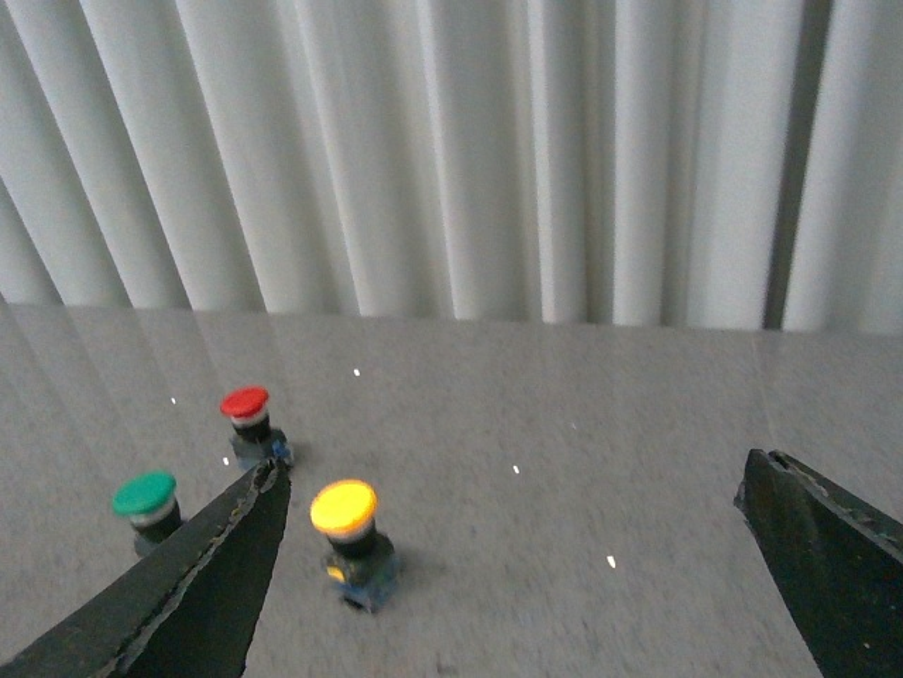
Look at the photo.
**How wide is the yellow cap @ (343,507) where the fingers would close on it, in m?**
0.034 m or so.

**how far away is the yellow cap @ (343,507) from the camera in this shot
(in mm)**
About 293 mm from the camera.

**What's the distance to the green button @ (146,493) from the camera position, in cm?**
About 33.0 cm from the camera.

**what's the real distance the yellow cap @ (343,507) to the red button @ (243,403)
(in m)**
It's about 0.167 m.

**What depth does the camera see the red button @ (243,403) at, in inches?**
Its depth is about 16.5 in.

